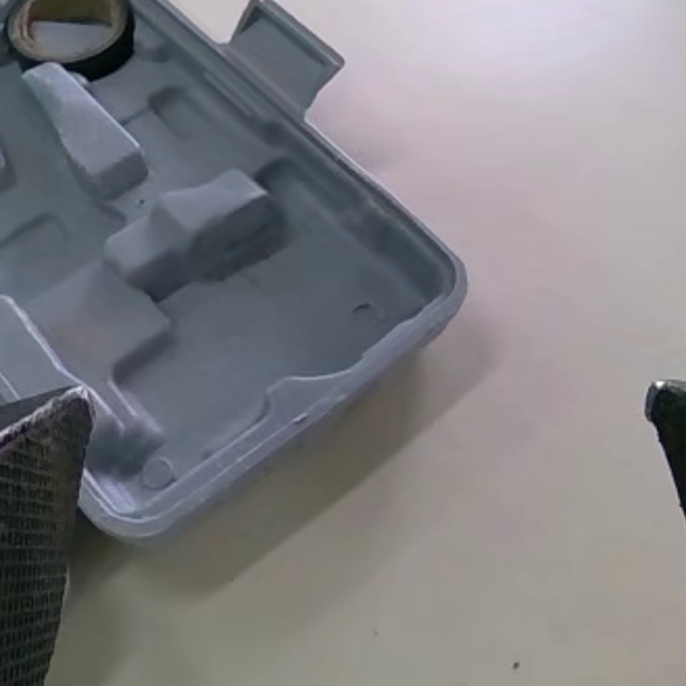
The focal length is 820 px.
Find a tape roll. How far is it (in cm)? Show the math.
Location: (99, 9)
Edge pixels: (7, 32), (132, 32)
Apparent size = 132 - 7 = 125 px
Actual size ≈ 4.2 cm
Distance = focal length * actual size / apparent size = 820 * 4.2 / 125 = 27.6 cm
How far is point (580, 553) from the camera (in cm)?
20.5
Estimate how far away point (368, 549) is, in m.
0.20
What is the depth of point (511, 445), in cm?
21.7
